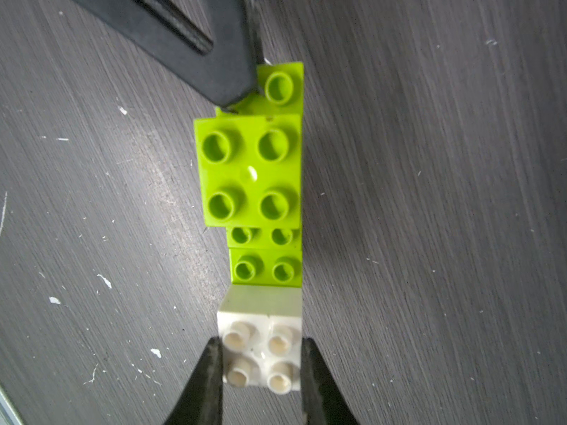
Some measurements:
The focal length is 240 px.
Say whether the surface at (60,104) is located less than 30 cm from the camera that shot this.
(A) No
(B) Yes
B
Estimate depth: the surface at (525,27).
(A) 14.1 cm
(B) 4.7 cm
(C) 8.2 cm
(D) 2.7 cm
A
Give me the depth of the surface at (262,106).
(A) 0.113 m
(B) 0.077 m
B
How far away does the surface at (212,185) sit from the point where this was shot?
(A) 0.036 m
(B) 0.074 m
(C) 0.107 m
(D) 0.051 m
B
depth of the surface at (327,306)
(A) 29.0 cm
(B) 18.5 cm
B
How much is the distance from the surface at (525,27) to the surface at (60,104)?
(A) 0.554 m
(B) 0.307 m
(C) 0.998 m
B
